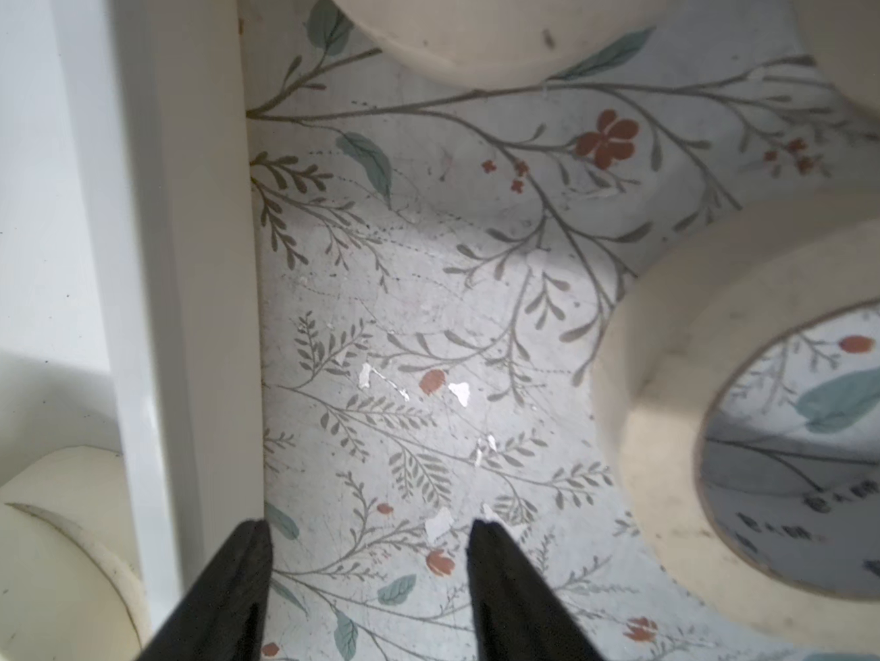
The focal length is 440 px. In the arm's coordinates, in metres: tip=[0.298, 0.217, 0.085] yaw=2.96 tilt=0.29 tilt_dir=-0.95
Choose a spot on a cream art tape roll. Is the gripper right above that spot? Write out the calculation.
Cream art tape roll: at (807, 392)
Spot straight below the gripper: (421, 384)
Error right in the picture ≈ 0.122 m
Error up in the picture ≈ 0.009 m
Picture right, in the arm's axes = (cos(yaw), sin(yaw)) = (cos(2.96), sin(2.96)) = (-0.984, 0.181)
Picture up, in the arm's axes = (-sin(yaw), cos(yaw)) = (-0.181, -0.984)
Move = error right × picture right + error up × picture up = 0.122 × (-0.984, 0.181) + 0.009 × (-0.181, -0.984) = (-0.122, 0.013) m
New position = tip + move = (0.298, 0.217) + (-0.122, 0.013) = (0.176, 0.230) m
Distance to move = √((-0.122)² + 0.013²) = 0.123 m
Lined up (within 0.02 m)? 0.123 ≥ 0.02, so no
